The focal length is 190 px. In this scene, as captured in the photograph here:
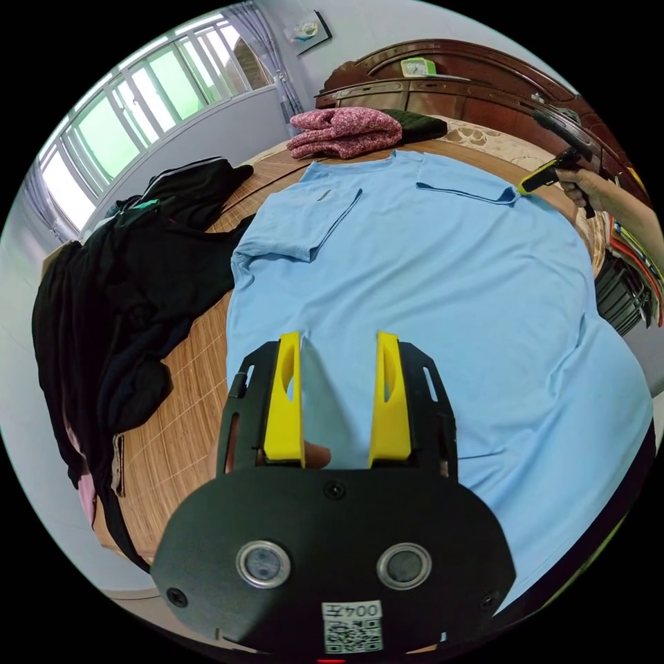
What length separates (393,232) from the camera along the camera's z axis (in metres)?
0.25

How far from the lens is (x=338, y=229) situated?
0.917ft

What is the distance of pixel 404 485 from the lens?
0.05 metres

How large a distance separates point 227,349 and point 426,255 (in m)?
0.28

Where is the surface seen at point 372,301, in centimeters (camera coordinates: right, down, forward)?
(4.0, -4.0, 20.4)

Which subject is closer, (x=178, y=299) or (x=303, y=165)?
(x=178, y=299)

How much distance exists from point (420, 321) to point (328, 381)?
0.348 ft

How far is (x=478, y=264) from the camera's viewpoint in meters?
0.19

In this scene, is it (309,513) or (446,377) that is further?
(446,377)

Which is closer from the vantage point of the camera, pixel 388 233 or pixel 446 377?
pixel 446 377

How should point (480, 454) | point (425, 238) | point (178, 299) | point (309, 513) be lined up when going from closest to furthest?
point (309, 513) < point (480, 454) < point (425, 238) < point (178, 299)

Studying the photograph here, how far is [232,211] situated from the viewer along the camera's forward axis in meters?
0.46

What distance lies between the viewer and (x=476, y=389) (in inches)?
5.44

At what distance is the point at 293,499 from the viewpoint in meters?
0.04

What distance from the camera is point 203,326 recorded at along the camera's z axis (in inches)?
10.73

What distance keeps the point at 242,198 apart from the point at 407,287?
617 mm

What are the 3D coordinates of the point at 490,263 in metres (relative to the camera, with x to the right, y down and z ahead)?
(0.194, -0.094, 0.185)

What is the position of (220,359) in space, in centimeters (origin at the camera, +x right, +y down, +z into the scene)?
(-15.1, 2.7, 23.2)

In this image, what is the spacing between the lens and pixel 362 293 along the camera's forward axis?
0.21m

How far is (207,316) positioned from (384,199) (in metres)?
0.37

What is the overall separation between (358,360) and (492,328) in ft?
0.45

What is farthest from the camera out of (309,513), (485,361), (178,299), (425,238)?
(178,299)

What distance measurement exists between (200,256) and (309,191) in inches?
11.06
